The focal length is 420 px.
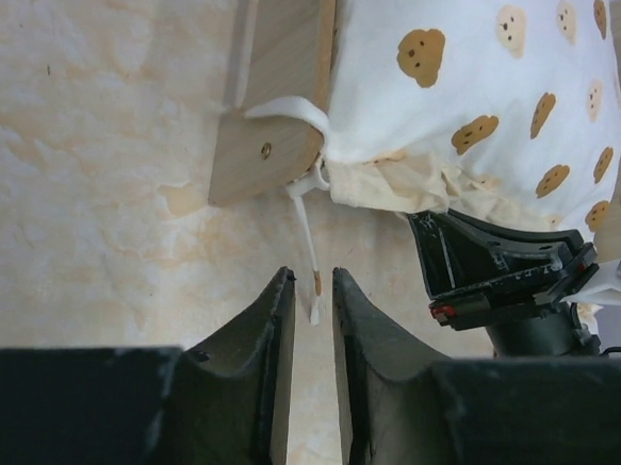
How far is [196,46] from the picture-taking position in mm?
375

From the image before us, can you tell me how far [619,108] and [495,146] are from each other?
22.1 cm

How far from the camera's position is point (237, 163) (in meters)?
0.331

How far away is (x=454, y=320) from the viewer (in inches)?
11.63

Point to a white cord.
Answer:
(305, 235)

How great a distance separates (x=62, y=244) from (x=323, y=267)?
235 millimetres

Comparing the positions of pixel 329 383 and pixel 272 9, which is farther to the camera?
pixel 329 383

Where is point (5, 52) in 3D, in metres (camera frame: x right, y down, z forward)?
(-0.214, -0.127, 0.288)

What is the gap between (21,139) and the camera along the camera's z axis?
28.8cm

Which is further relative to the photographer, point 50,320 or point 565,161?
point 565,161

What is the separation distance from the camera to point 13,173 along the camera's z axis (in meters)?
0.283

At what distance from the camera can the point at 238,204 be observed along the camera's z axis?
1.250 feet

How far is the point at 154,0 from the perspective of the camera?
356mm

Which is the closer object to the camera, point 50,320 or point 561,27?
point 50,320

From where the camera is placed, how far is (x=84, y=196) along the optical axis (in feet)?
1.010

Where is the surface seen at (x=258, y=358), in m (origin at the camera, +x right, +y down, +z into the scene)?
(-0.009, 0.022, 0.074)

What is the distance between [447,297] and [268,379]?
257 millimetres

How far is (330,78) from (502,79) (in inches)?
5.17
